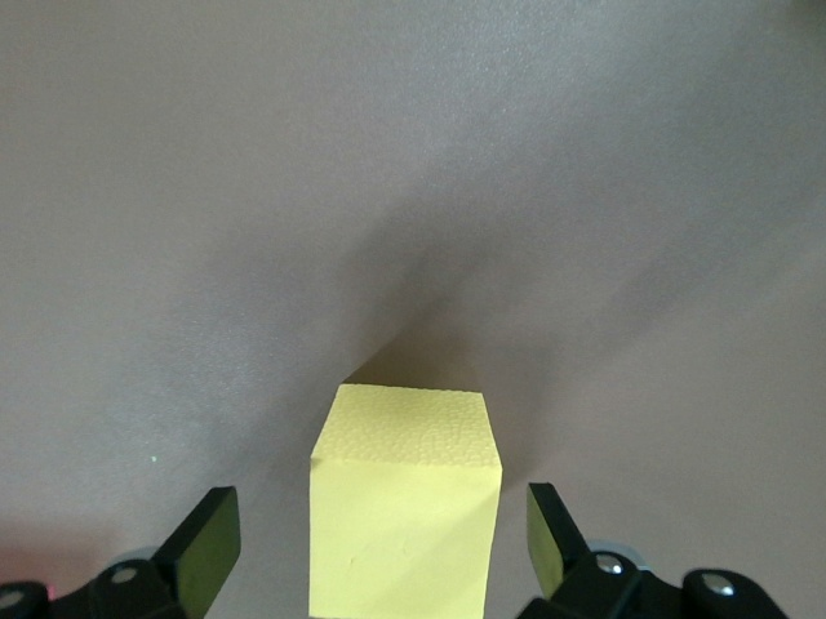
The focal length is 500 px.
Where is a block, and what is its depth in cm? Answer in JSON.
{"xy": [405, 467], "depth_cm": 15.6}
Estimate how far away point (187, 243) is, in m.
0.20
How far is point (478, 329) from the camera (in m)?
0.20
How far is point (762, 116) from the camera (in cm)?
18.3
